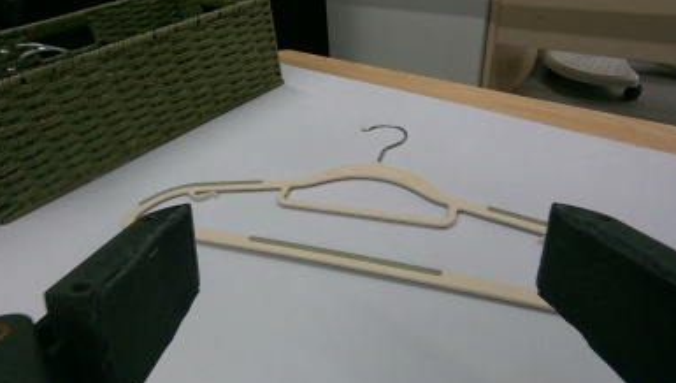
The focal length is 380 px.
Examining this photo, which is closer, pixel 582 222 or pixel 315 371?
pixel 582 222

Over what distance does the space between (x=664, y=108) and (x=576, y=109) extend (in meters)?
1.466

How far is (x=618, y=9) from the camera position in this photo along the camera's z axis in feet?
3.740

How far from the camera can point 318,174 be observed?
366 mm

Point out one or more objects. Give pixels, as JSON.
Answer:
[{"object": "cream hanger", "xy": [357, 202]}]

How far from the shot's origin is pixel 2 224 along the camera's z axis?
0.361 m

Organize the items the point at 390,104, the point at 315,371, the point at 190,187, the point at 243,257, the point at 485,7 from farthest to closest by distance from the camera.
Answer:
the point at 485,7 → the point at 390,104 → the point at 190,187 → the point at 243,257 → the point at 315,371

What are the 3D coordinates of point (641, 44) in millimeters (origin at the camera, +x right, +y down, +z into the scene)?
(908, -438, 1148)

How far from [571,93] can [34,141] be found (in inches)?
74.34

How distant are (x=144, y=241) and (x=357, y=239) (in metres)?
0.233

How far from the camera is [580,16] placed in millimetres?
1209

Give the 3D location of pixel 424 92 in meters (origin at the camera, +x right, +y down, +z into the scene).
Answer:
(0.119, -0.138, 0.532)

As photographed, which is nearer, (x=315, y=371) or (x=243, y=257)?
(x=315, y=371)

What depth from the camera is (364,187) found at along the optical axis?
347mm

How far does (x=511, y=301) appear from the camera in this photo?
239 millimetres

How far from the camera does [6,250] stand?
0.332m

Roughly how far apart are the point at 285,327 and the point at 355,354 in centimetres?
4.9

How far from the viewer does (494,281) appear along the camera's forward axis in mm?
251
